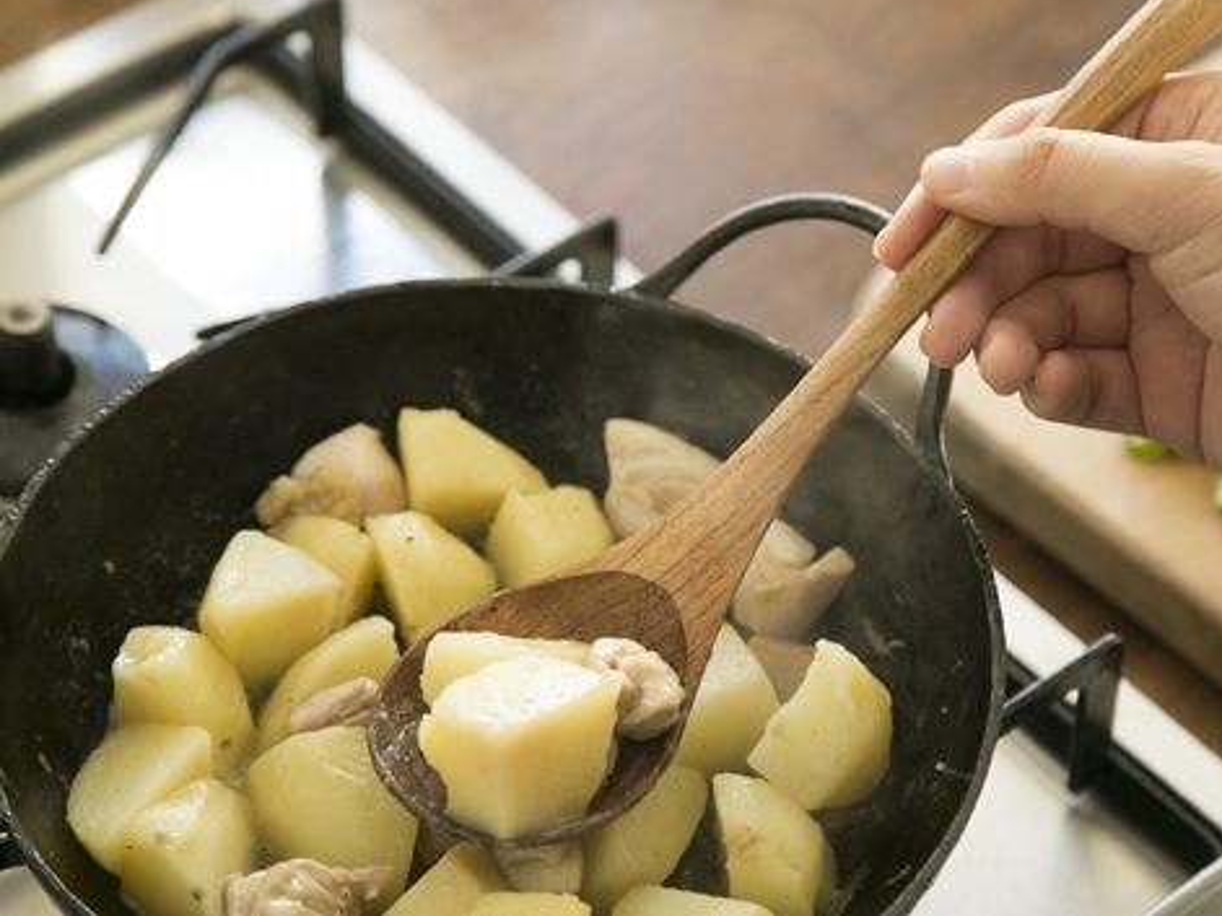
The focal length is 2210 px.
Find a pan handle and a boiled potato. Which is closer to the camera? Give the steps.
Pan handle: at (802, 214), depth ≈ 48.4 cm
Boiled potato: at (522, 743), depth ≈ 42.1 cm
Depths: 42.1 < 48.4
Answer: boiled potato
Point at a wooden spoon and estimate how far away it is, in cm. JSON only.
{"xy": [756, 478], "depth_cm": 45.3}
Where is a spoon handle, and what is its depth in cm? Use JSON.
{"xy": [945, 260], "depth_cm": 45.6}
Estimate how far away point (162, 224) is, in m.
0.602
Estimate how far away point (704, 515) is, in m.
0.457
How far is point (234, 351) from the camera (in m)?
0.500
